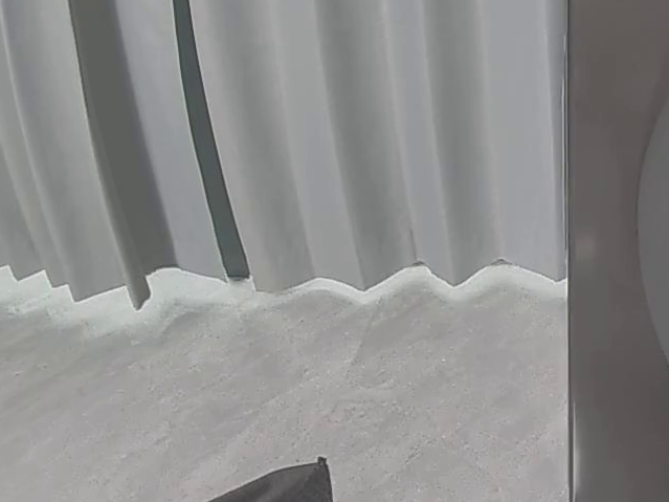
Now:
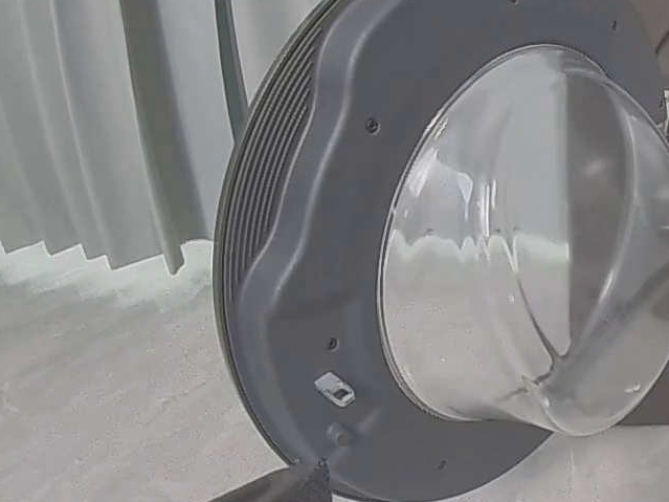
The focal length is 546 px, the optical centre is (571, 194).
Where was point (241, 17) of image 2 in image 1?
[202, 27]
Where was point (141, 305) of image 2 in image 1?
[109, 338]
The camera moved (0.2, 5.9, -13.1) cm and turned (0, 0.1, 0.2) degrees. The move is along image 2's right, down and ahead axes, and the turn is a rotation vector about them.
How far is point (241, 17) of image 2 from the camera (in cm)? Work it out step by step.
In image 1: (202, 27)
Lens distortion: too large to triangulate
Depth ≈ 100.5 cm
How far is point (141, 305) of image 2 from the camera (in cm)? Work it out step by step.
In image 1: (109, 338)
Lens distortion: too large to triangulate
Depth ≈ 106.5 cm
